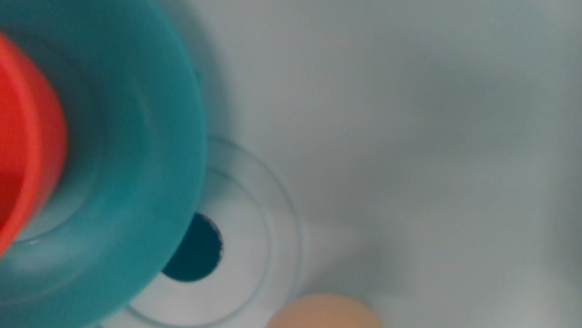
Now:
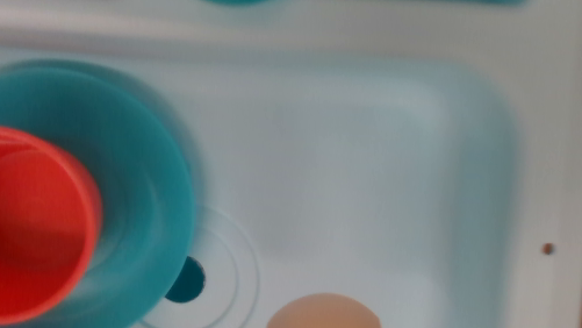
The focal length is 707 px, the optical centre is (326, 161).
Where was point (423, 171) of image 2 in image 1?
[547, 94]
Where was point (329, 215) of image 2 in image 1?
[405, 158]
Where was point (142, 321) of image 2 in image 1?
[128, 308]
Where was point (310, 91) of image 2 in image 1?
out of view
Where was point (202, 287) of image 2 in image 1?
[218, 260]
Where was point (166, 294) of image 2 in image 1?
[164, 269]
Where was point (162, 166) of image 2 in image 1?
[158, 74]
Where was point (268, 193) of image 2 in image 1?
[317, 123]
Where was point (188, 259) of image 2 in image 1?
[198, 219]
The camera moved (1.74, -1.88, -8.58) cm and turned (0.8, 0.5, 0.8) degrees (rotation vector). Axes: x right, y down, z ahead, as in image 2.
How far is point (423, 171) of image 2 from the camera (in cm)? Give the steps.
In image 1: (547, 94)
Lens distortion: small
Corrected for the turn = (547, 94) rotated by (-0.8, -0.5, -0.8) degrees = (539, 101)
Shift in x = 539 - 423 = 116 px
Pixels from centre = 539 - 326 = 213 px
Depth = (focal length * move right - pixels from centre * move ahead) / shift = (707 * 1.74 - 213 * (-8.58)) / 116 = (1230.18 - (-1827.54)) / 116 = 3057.72 / 116 = 26.4 cm
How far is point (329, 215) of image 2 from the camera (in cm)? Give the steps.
In image 1: (405, 158)
Lens distortion: small
Corrected for the turn = (405, 158) rotated by (-0.8, -0.5, -0.8) degrees = (399, 167)
Shift in x = 399 - 329 = 70 px
Pixels from centre = 399 - 326 = 73 px
Depth = (focal length * move right - pixels from centre * move ahead) / shift = (707 * 1.74 - 73 * (-8.58)) / 70 = (1230.18 - (-626.34)) / 70 = 1856.52 / 70 = 26.5 cm
